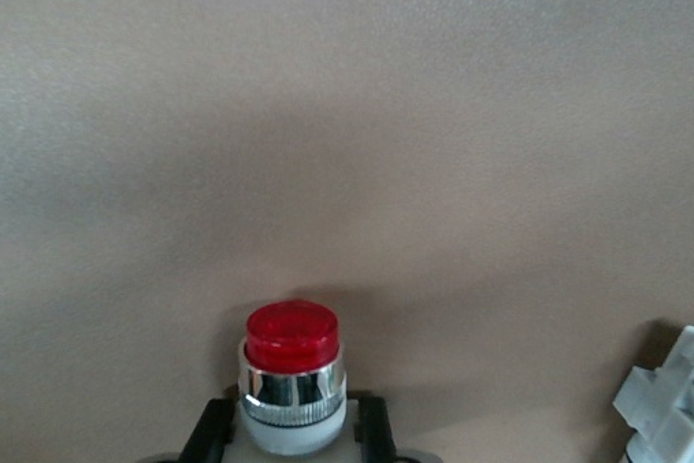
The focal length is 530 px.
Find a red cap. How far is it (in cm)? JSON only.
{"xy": [290, 334], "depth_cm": 13.1}
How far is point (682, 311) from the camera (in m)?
0.152
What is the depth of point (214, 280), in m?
0.147
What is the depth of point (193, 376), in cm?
15.6
